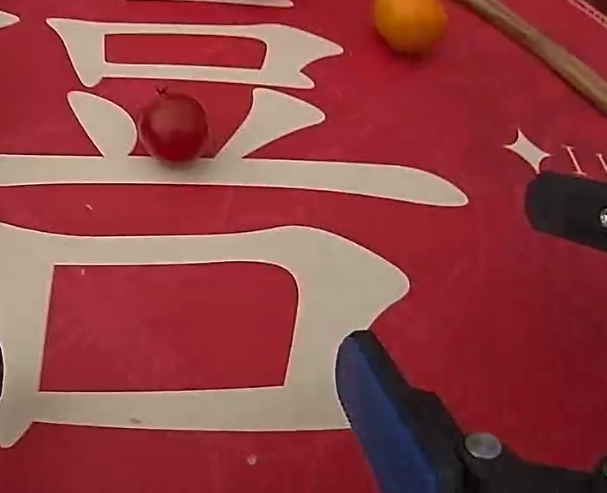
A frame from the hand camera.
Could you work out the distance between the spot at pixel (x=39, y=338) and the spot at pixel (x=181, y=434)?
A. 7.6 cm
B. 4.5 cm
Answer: B
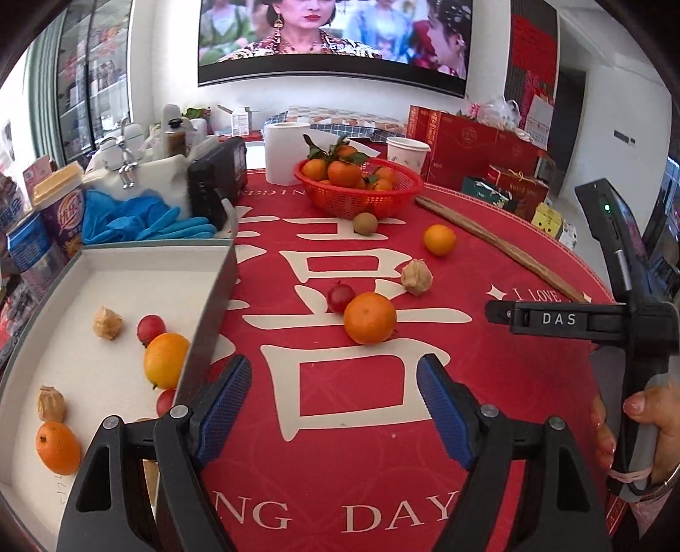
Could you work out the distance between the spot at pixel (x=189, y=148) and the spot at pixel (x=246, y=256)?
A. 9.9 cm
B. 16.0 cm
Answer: B
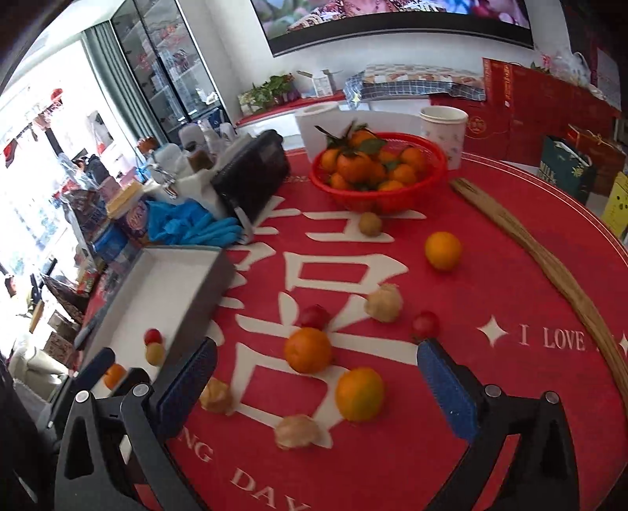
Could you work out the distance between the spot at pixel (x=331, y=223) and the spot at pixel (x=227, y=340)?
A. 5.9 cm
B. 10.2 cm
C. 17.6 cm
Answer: C
